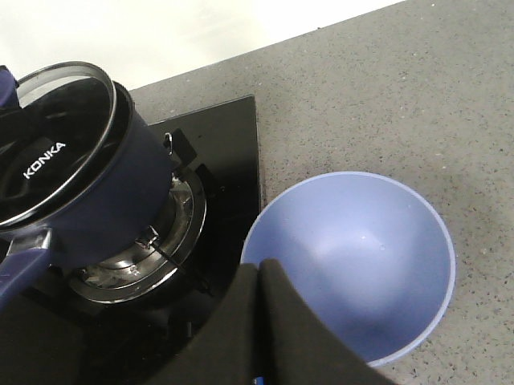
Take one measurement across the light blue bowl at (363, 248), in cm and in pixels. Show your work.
True size ≈ 14.7 cm
Edges: (284, 191), (441, 317)
Size in pixels = √((441 − 284)² + (317 − 191)²) = 201 px
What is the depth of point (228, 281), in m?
0.377
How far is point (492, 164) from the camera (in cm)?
36.3
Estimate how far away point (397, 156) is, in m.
0.400
